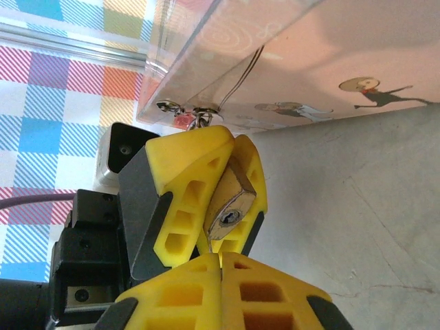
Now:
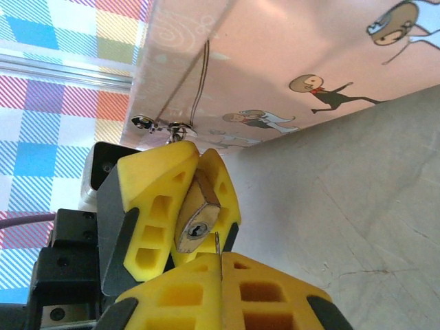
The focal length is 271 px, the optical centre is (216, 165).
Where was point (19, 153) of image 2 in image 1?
[24, 129]
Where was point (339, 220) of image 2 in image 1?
[374, 226]
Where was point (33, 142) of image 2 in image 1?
[37, 118]
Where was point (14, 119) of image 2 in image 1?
[18, 93]
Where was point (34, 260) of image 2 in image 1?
[41, 237]
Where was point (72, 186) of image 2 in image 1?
[77, 164]
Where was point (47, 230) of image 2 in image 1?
[53, 208]
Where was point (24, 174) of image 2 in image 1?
[29, 150]
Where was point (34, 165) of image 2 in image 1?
[39, 141]
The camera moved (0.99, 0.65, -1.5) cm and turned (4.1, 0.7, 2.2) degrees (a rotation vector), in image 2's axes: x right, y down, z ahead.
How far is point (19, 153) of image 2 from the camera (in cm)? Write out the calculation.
Same point in image 1: (24, 129)
Lens distortion: small
Corrected for the turn = (24, 129) rotated by (-4.1, -0.7, -2.2) degrees = (19, 156)
Shift in y = 156 − 153 = 3 px, too small to triangulate
Depth by eye ≈ 67.6 cm
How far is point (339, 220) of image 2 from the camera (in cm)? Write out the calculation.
Same point in image 1: (374, 226)
Lens distortion: small
Corrected for the turn = (374, 226) rotated by (-4.1, -0.7, -2.2) degrees = (375, 240)
Shift in x = 375 − 339 = 36 px
Pixels from centre = 375 − 216 = 159 px
Depth = (focal length × move right − pixels from centre × move ahead) / shift = (271 × 0.99 − 159 × (-1.5)) / 36 = (268.29 − (-238.5)) / 36 = 506.79 / 36 = 14.1 cm
